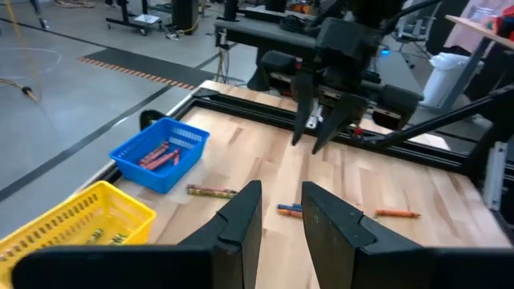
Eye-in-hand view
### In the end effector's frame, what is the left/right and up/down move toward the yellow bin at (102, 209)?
In the gripper's frame, pointing the fingers straight at the yellow bin at (102, 209) calls for a shift of 9.8 in left and 6.6 in down.

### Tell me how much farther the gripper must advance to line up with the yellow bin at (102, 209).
Along the gripper's pointing direction, the yellow bin lies ahead of the fingertips by 9.4 in.

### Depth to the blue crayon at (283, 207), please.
The blue crayon at (283, 207) has a depth from the camera of 18.2 in.

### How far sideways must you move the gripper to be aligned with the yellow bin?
Compared with the fingertips, the yellow bin sits off to the side by 9.8 in left.

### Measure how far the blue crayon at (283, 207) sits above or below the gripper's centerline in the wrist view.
Aligning the fingers with the blue crayon at (283, 207), as seen in the wrist camera, takes a vertical move of 8.0 in down.

